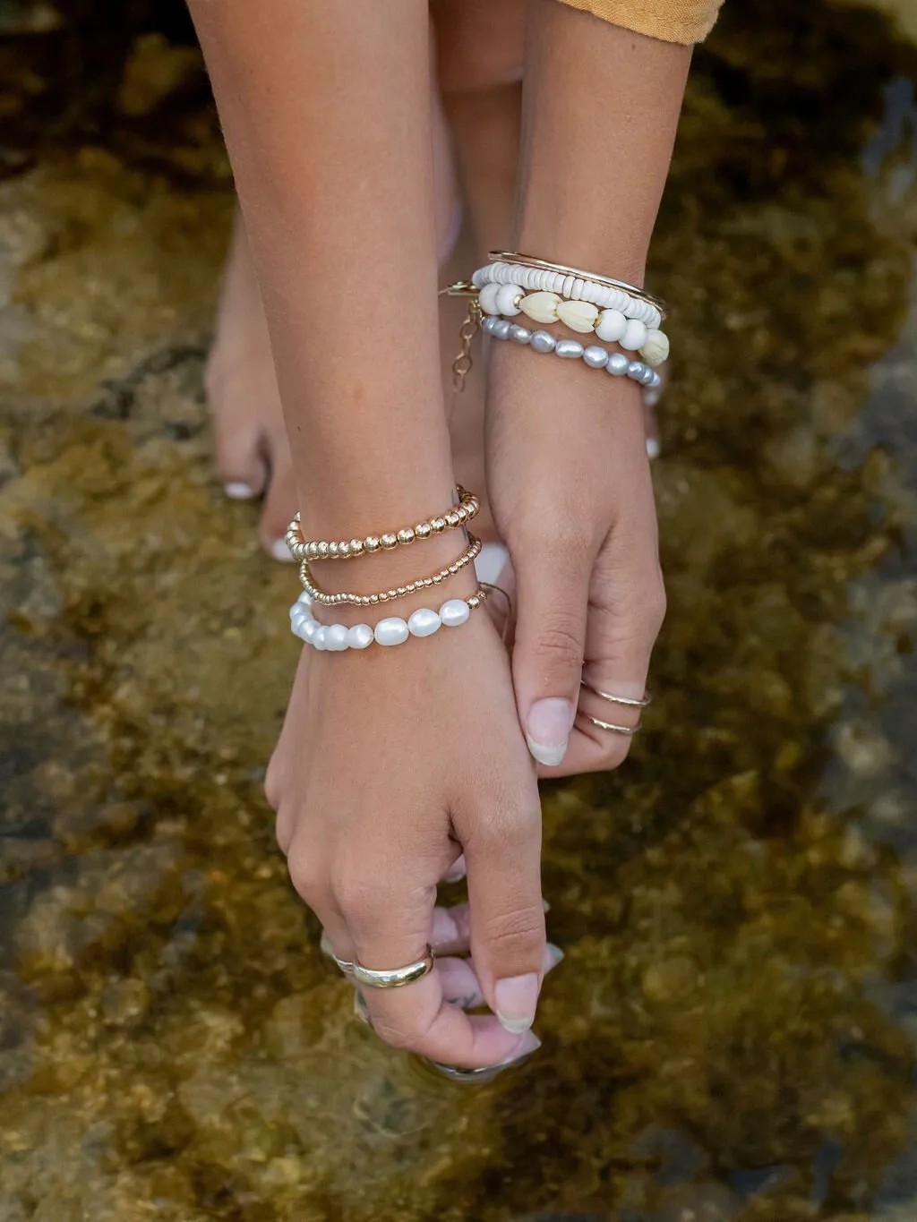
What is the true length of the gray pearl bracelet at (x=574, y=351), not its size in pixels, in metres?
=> 0.061 m
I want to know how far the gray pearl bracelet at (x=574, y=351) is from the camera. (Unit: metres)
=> 0.570 m
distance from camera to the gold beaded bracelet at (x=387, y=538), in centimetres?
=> 52.5 cm
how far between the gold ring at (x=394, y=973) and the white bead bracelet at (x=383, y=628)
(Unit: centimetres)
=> 10.7 cm
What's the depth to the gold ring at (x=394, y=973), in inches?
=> 21.3 in
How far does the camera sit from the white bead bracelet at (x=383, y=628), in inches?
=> 20.7 in
